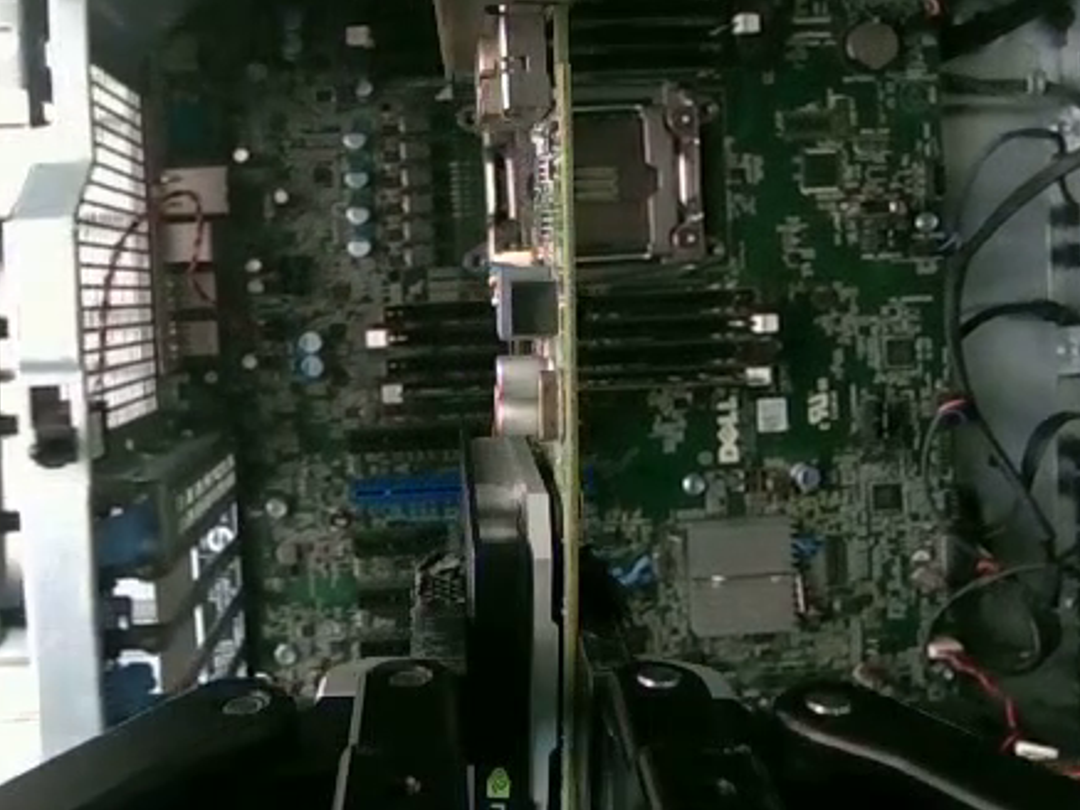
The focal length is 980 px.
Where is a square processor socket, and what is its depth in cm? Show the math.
Location: (636, 139)
Endpoints: (636, 90), (640, 258)
Apparent size = sqrt((640 - 636)^2 + (258 - 90)^2) = 168 px
True size ≈ 6.6 cm
Distance from the camera = focal length * true size / apparent size = 980 * 6.6 / 168 = 38.5 cm
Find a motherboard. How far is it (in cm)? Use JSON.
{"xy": [757, 233], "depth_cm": 38.6}
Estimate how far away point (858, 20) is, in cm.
38.6
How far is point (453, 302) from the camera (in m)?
0.380
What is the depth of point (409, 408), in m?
0.381
